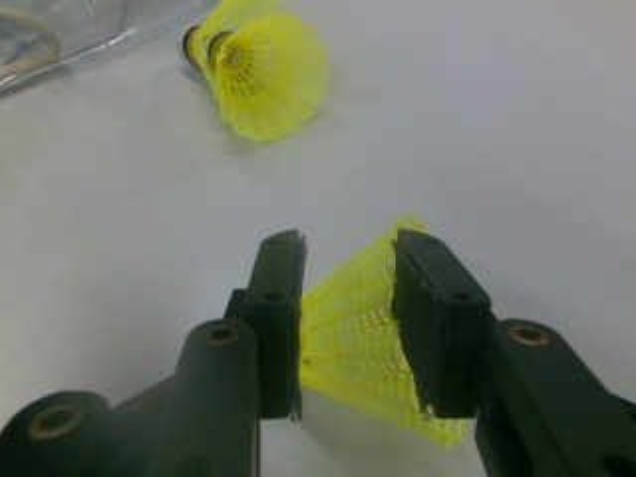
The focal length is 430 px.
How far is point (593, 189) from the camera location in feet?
0.665

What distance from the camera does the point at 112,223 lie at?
216mm

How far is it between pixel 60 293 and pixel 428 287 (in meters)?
0.178

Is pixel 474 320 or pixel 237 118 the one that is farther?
pixel 237 118

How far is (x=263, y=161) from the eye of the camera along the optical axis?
233 millimetres

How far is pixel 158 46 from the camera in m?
0.312

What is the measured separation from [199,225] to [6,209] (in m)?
0.112

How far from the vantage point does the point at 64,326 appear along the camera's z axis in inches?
7.23

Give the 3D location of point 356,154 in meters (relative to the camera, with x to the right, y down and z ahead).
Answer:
(0.021, -0.045, 0.230)

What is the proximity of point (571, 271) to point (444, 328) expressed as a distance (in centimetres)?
13.3

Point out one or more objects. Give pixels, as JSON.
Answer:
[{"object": "yellow shuttlecock", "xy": [350, 336]}]

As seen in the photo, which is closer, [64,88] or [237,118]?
[237,118]

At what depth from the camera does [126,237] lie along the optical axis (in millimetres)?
209

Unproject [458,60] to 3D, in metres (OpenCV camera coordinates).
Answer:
(0.087, -0.111, 0.269)

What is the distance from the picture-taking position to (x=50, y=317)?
18.7 cm

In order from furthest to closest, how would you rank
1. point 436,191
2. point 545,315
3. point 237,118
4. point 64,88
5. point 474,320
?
point 64,88 → point 237,118 → point 436,191 → point 545,315 → point 474,320

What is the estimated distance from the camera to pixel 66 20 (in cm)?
34.9

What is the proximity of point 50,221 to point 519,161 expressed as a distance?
24.2cm
